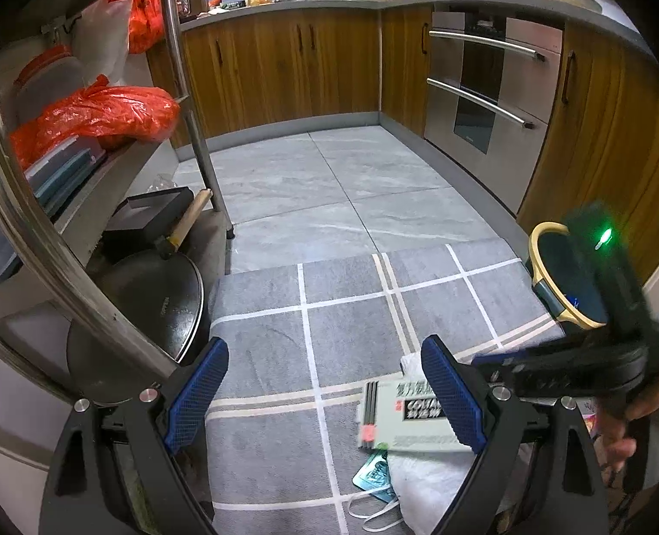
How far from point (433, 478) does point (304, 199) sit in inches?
34.93

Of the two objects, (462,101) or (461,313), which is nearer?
(461,313)

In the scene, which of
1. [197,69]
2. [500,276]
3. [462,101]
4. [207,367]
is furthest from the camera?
[197,69]

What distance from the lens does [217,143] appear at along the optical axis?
1270 millimetres

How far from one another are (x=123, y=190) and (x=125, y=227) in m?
0.420

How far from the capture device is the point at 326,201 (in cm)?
90.4

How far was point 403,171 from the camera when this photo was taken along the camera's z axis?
1041mm

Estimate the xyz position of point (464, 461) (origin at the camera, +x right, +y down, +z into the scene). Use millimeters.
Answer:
(123, 174, 167)

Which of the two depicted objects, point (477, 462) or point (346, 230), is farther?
point (346, 230)

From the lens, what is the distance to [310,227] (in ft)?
2.672

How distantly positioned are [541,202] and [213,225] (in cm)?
90.7

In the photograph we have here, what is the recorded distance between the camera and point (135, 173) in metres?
0.236

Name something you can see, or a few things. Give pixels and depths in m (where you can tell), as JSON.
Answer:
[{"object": "teal packet", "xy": [371, 477], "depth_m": 0.199}, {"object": "oven", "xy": [485, 87], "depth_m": 0.579}, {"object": "black pan lid", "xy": [158, 307], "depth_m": 0.347}, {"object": "steel rack", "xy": [67, 246]}]

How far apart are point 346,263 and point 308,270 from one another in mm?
57

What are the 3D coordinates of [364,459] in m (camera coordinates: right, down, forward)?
(0.037, 0.196, 0.218)

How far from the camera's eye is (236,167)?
3.748 feet

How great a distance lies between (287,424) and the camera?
9.68 inches

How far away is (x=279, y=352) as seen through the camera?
0.305 meters
